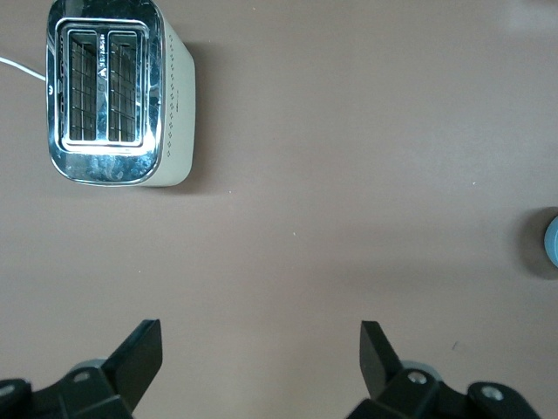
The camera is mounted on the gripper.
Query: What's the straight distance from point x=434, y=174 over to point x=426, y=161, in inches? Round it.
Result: Roughly 1in.
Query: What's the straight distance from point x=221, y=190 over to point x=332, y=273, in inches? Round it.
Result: Roughly 10in.
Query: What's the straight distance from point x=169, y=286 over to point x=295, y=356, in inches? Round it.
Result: Roughly 11in.
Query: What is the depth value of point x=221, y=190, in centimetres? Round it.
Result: Roughly 62cm from the viewpoint.
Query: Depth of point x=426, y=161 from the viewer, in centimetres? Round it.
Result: About 61cm.
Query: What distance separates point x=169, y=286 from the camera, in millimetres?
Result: 633mm or so.
